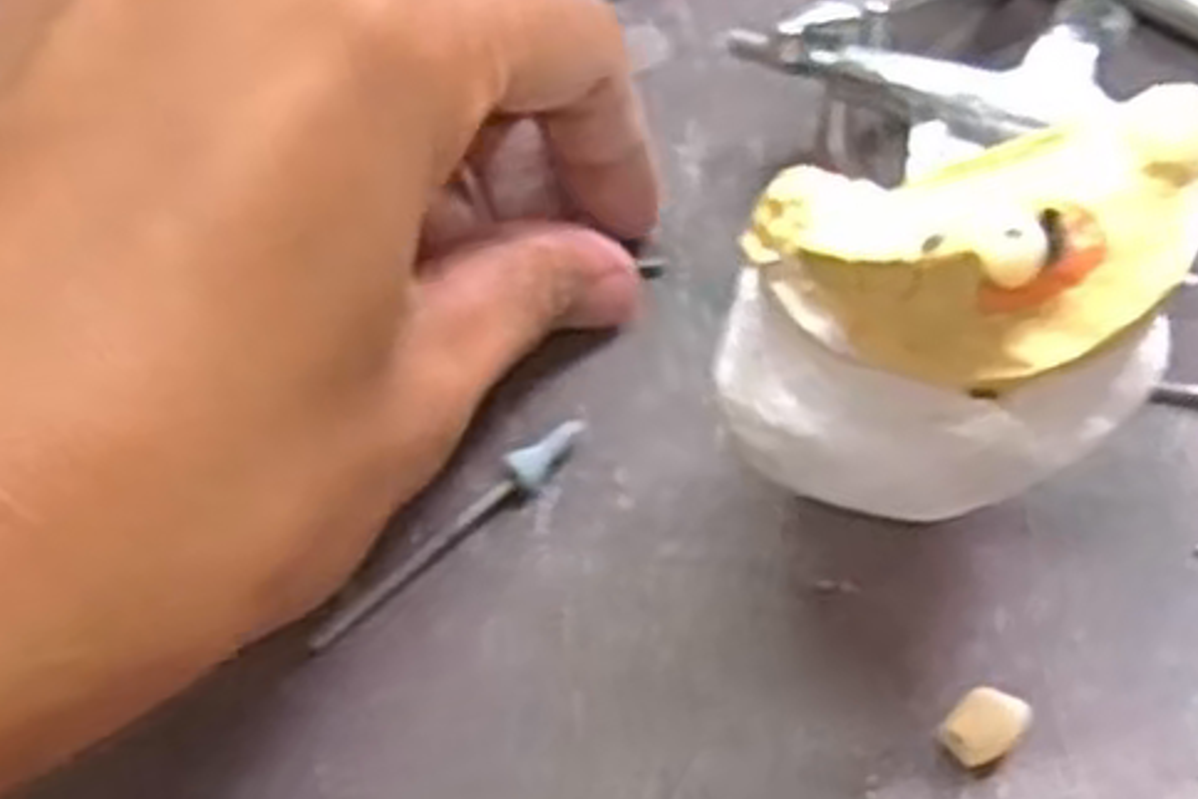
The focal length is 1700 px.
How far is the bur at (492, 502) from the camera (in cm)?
24.8
